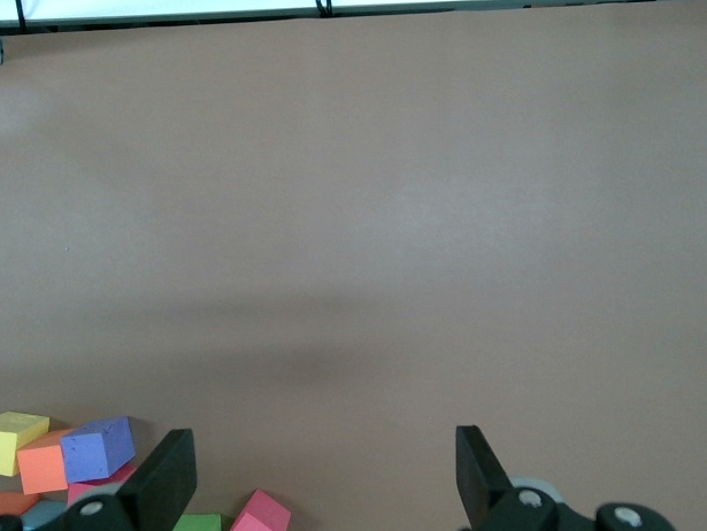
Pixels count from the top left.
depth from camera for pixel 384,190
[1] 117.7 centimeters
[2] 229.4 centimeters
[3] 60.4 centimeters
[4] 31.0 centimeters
3
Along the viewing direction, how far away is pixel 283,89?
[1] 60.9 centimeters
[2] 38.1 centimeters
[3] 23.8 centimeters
1
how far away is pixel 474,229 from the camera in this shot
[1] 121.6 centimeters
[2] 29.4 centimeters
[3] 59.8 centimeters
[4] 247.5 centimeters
3
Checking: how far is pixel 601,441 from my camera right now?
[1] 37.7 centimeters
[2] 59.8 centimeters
2
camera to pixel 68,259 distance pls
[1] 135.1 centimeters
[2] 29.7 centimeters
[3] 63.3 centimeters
3
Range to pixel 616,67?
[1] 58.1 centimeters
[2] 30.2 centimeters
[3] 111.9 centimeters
1
